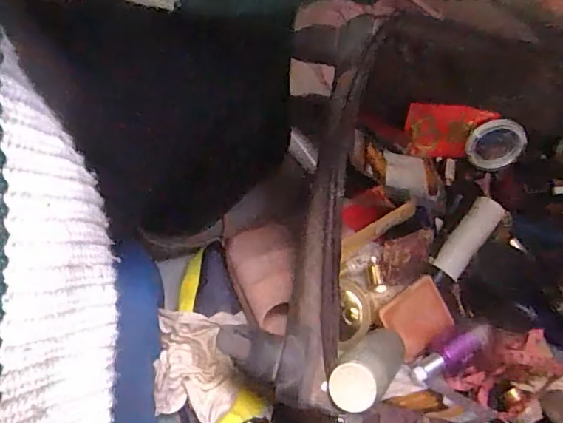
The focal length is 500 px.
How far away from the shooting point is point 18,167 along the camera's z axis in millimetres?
197

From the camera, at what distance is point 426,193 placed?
598 mm

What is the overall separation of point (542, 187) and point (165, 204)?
1.556ft

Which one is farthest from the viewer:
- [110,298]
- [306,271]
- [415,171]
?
[415,171]

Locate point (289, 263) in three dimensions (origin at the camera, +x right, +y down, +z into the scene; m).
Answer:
(0.010, 0.064, 0.613)

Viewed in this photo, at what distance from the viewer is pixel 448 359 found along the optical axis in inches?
21.77

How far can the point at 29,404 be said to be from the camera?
20.6cm

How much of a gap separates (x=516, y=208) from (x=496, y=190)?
0.110 feet

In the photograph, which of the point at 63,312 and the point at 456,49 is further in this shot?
the point at 456,49

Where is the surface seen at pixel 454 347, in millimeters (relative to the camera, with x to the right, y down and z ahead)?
(190, 149, 553)

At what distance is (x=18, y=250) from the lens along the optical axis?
19.5cm

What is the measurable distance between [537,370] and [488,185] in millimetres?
229

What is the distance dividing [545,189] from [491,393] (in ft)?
0.857

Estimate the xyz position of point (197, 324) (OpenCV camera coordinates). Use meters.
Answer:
(-0.093, 0.125, 0.558)

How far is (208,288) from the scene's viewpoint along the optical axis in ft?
2.002

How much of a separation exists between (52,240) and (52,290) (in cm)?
2.2

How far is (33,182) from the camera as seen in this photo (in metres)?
0.204

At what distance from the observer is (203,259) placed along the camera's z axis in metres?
0.616

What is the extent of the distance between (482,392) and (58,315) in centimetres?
50.4

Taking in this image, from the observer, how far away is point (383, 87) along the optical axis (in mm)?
594

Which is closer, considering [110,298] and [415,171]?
[110,298]

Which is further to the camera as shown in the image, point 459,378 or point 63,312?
point 459,378

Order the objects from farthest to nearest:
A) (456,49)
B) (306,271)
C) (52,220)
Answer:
(456,49) > (306,271) > (52,220)
